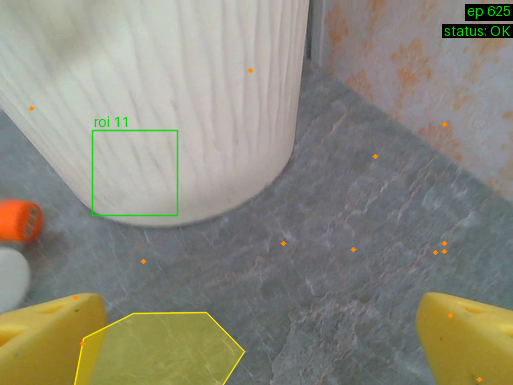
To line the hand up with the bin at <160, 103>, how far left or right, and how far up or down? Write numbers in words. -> Two inches left and two inches up
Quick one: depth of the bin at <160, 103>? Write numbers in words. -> Six inches
